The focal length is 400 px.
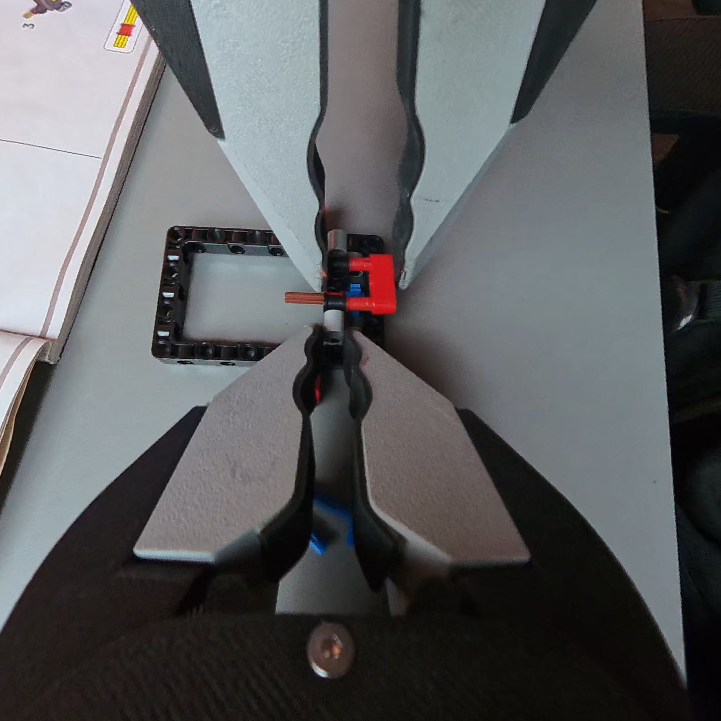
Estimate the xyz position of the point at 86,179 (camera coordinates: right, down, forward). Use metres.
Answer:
(-0.119, -0.078, 0.167)

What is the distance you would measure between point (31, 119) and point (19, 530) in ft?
0.57

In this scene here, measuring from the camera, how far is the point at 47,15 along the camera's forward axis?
0.19 meters

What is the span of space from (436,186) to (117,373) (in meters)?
0.13

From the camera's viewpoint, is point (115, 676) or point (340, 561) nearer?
point (115, 676)

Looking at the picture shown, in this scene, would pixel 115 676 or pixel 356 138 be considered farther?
pixel 356 138

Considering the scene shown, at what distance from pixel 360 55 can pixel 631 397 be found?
8.31 inches

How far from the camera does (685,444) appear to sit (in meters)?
0.18

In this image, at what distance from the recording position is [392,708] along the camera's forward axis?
4.4 cm

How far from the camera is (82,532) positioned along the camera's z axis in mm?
64

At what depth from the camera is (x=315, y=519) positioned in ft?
0.47

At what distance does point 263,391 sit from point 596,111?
235 millimetres

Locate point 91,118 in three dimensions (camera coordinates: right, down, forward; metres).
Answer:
(-0.123, -0.110, 0.177)

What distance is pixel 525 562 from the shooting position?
6.5 cm

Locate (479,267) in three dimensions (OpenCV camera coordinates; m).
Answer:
(0.052, -0.041, 0.183)

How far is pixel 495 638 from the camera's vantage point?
0.168 ft

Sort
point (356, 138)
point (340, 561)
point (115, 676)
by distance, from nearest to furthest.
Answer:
point (115, 676) → point (340, 561) → point (356, 138)

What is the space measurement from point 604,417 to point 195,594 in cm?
16.6

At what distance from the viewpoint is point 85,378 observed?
0.15 m

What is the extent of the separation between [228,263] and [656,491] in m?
0.19

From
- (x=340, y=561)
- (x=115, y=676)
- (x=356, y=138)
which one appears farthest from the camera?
(x=356, y=138)

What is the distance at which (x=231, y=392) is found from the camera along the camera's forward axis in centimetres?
9.9
